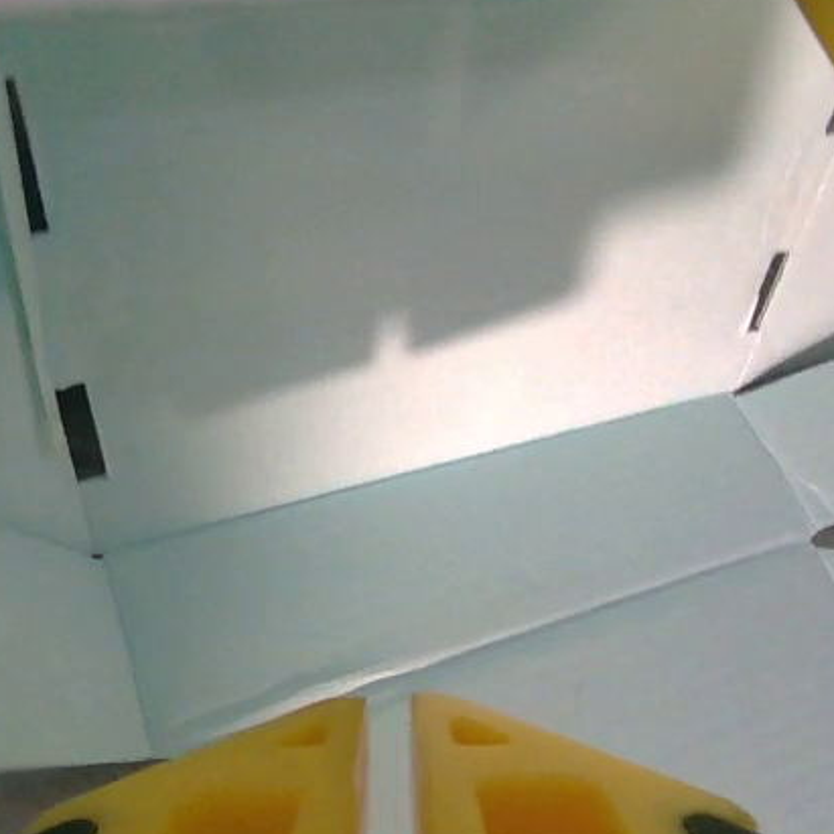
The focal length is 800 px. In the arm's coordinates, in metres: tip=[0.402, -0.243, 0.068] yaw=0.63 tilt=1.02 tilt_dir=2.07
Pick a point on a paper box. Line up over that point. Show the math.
Paper box: pixel (384, 258)
Where the gripper would land: (325, 800)
Gap right in the picture ~ -0.001 m
Gap up in the picture ~ 0.074 m
Picture right, in the arm's axes = (cos(yaw), sin(yaw)) = (cos(0.63), sin(0.63)) = (0.808, 0.589)
Picture up, in the arm's axes = (-sin(yaw), cos(yaw)) = (-0.589, 0.808)
Move = gap right * picture right + gap up * picture up = -0.001 * (0.808, 0.589) + 0.074 * (-0.589, 0.808) = (-0.044, 0.059) m
Target = tip + move = (0.402, -0.243) + (-0.044, 0.059) = (0.358, -0.184) m
Distance to move = sqrt((-0.044)**2 + 0.059**2) = 0.074 m
Lined up to begin with (within 0.02 m)? 0.074 >= 0.02, so no
